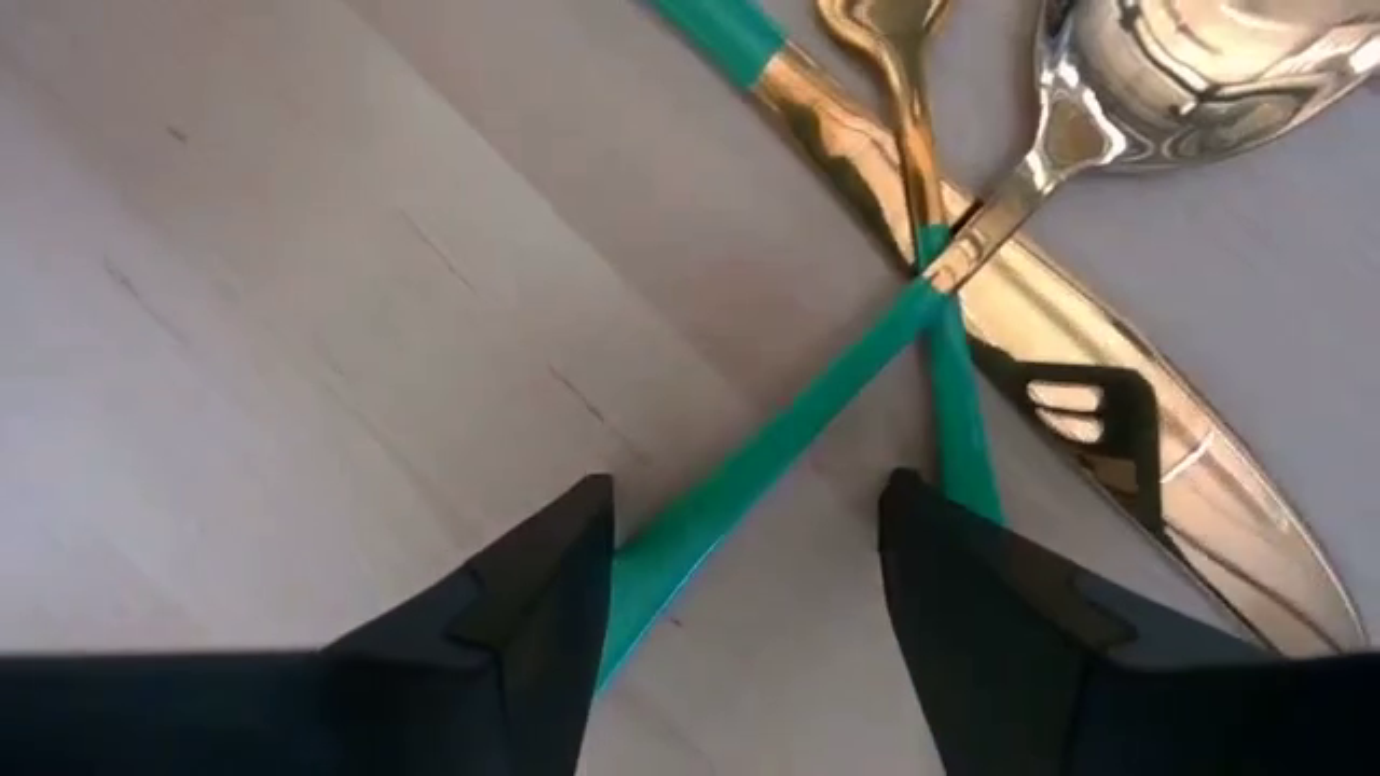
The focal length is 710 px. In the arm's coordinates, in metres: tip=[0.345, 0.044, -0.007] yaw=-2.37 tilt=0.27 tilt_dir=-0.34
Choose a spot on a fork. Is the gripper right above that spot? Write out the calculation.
Fork: at (915, 134)
Going straight down, the gripper lands at: (755, 504)
Gap right in the picture ≈ 0.023 m
Gap up in the picture ≈ 0.056 m
Picture right, in the arm's axes = (cos(yaw), sin(yaw)) = (cos(-2.37), sin(-2.37)) = (-0.717, -0.697)
Picture up, in the arm's axes = (-sin(yaw), cos(yaw)) = (0.697, -0.717)
Move = gap right × picture right + gap up × picture up = 0.023 × (-0.717, -0.697) + 0.056 × (0.697, -0.717) = (0.023, -0.056) m
New position = tip + move = (0.345, 0.044) + (0.023, -0.056) = (0.368, -0.012) m
Distance to move = √(0.023² + (-0.056)²) = 0.061 m
Lined up (within 0.02 m)? 0.061 ≥ 0.02, so no
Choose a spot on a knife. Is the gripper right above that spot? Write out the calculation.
Knife: at (1079, 410)
Going straight down, the gripper lands at: (755, 504)
Gap right in the picture ≈ 0.049 m
Gap up in the picture ≈ 0.016 m
Picture right, in the arm's axes = (cos(yaw), sin(yaw)) = (cos(-2.37), sin(-2.37)) = (-0.717, -0.697)
Picture up, in the arm's axes = (-sin(yaw), cos(yaw)) = (0.697, -0.717)
Move = gap right × picture right + gap up × picture up = 0.049 × (-0.717, -0.697) + 0.016 × (0.697, -0.717) = (-0.024, -0.046) m
New position = tip + move = (0.345, 0.044) + (-0.024, -0.046) = (0.321, -0.002) m
Distance to move = √((-0.024)² + (-0.046)²) = 0.052 m
Lined up (within 0.02 m)? 0.052 ≥ 0.02, so no
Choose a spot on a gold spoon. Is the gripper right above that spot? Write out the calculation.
Gold spoon: at (1176, 63)
Going straight down, the gripper lands at: (755, 504)
Gap right in the picture ≈ 0.058 m
Gap up in the picture ≈ 0.066 m
Picture right, in the arm's axes = (cos(yaw), sin(yaw)) = (cos(-2.37), sin(-2.37)) = (-0.717, -0.697)
Picture up, in the arm's axes = (-sin(yaw), cos(yaw)) = (0.697, -0.717)
Move = gap right × picture right + gap up × picture up = 0.058 × (-0.717, -0.697) + 0.066 × (0.697, -0.717) = (0.004, -0.088) m
New position = tip + move = (0.345, 0.044) + (0.004, -0.088) = (0.349, -0.044) m
Distance to move = √(0.004² + (-0.088)²) = 0.088 m
Lined up (within 0.02 m)? 0.088 ≥ 0.02, so no
